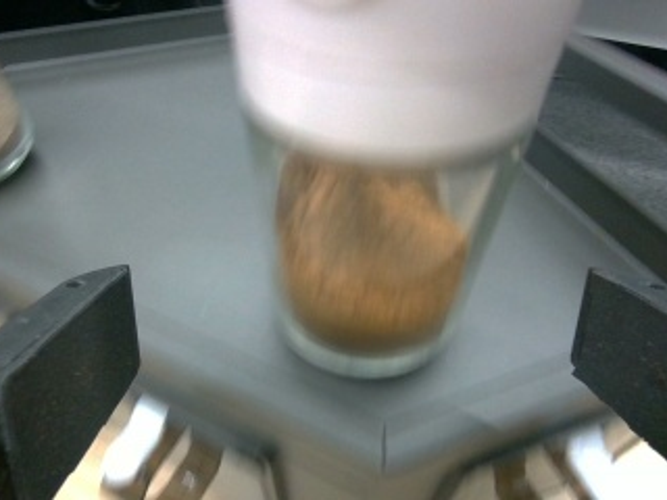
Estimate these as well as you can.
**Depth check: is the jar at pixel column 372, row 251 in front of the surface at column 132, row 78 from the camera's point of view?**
Yes

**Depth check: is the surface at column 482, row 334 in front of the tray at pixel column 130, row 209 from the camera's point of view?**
Yes

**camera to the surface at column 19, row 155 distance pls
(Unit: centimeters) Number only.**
22.1

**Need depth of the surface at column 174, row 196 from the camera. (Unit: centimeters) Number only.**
23.0

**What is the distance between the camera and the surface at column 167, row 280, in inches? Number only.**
7.6

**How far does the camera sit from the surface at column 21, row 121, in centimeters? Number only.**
22.4

